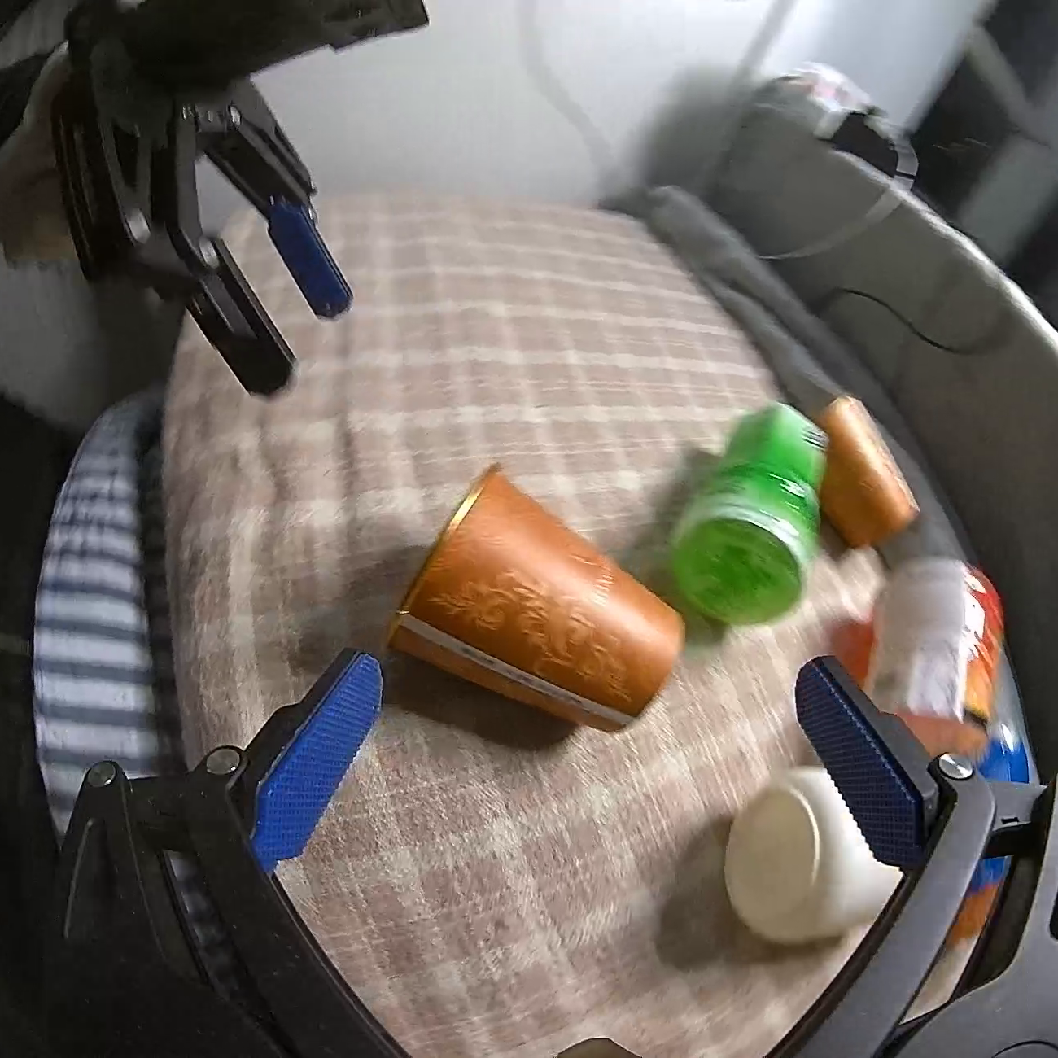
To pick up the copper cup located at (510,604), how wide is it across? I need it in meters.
0.055 m

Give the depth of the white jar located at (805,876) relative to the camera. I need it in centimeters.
12.1 cm

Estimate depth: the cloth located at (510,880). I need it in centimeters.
14.2 cm

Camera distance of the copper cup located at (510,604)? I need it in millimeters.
141 mm

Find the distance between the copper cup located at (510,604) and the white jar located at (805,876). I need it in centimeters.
13.3 cm

